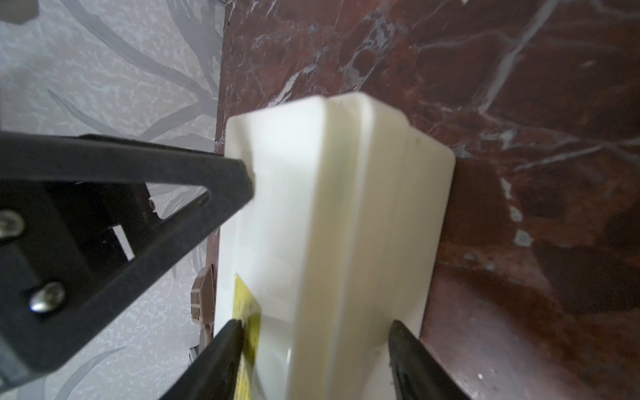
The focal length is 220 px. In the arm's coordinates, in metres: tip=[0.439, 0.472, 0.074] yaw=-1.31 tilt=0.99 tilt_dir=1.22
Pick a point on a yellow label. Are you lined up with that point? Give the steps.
Yellow label: at (247, 311)
Where the gripper would land, going straight down: (313, 329)
Offset right in the picture: about -0.013 m
Offset up in the picture: about 0.009 m
Picture right, in the arm's axes = (cos(yaw), sin(yaw)) = (cos(-1.31), sin(-1.31)) = (0.258, -0.966)
Picture up, in the arm's axes = (-sin(yaw), cos(yaw)) = (0.966, 0.258)
Move = offset right * picture right + offset up * picture up = -0.013 * (0.258, -0.966) + 0.009 * (0.966, 0.258) = (0.005, 0.015) m
Goal = tip + move = (0.439, 0.472) + (0.005, 0.015) = (0.444, 0.487) m
Distance to move = sqrt(0.005^2 + 0.015^2) = 0.016 m
Lined up (within 0.02 m)? 0.016 < 0.02, so yes
